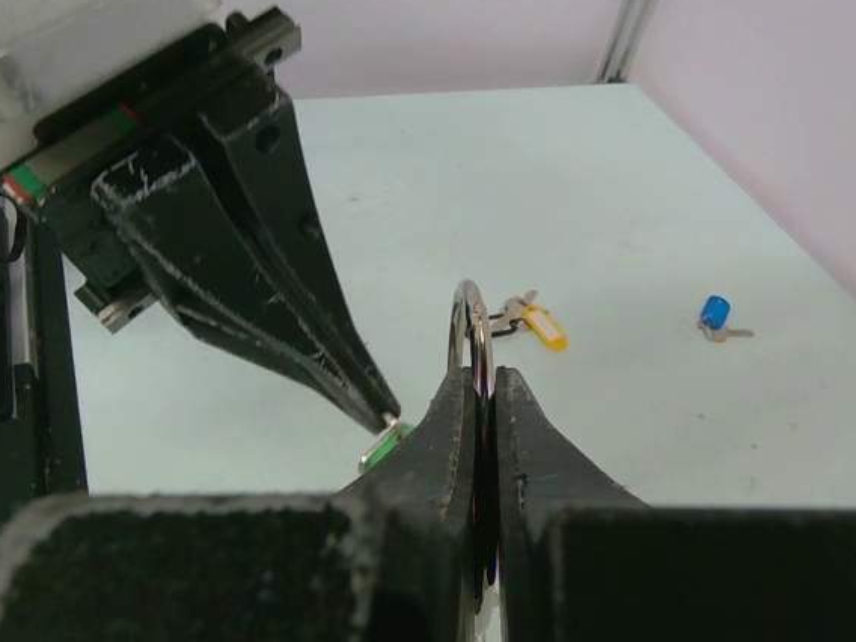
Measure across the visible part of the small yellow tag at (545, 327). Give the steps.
True size ~ 4.9 cm
Edges: (527, 306), (564, 349)
Size in pixels = sqrt((564 - 527)**2 + (349 - 306)**2) = 57 px
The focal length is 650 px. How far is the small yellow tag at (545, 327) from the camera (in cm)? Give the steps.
Depth = focal length * true size / size in pixels = 650 * 4.9 / 57 = 55.9 cm
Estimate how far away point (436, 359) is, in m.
0.506
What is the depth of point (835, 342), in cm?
62.6
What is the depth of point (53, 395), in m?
0.420
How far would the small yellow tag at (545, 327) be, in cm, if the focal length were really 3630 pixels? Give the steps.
Depth = focal length * true size / size in pixels = 3630 * 4.9 / 57 = 312.1 cm
